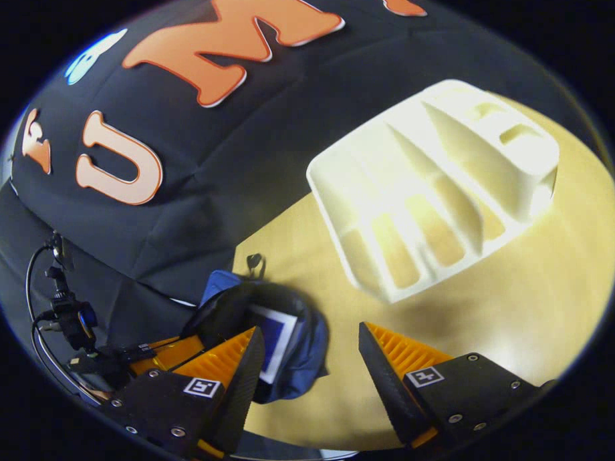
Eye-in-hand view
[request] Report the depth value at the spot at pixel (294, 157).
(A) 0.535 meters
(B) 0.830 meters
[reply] A
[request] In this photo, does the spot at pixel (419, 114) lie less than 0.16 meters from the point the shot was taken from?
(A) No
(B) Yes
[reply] A
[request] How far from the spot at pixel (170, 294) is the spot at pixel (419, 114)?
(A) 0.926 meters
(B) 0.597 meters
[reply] A
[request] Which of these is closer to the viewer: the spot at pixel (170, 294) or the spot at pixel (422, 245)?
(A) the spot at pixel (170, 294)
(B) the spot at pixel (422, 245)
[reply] B
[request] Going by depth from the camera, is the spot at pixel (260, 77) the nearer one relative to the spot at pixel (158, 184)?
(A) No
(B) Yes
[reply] B
